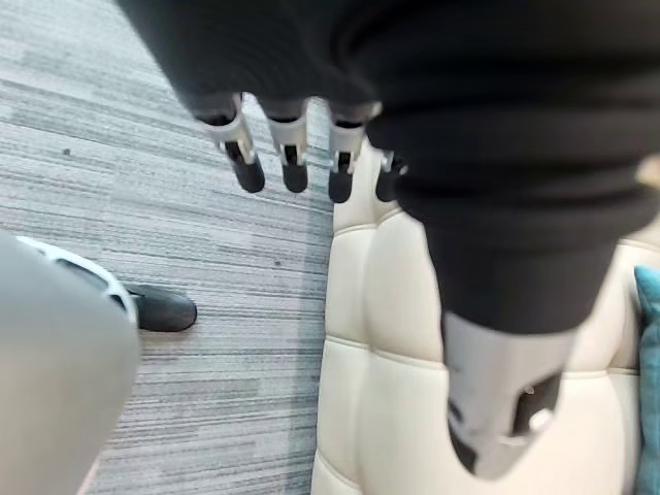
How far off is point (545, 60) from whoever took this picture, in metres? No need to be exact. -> 0.04 m
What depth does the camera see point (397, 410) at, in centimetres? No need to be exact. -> 39 cm
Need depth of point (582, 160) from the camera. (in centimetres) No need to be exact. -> 5 cm
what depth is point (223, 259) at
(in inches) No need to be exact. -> 24 in
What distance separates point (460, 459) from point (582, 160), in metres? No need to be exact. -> 0.09 m
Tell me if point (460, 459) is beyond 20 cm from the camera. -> nope
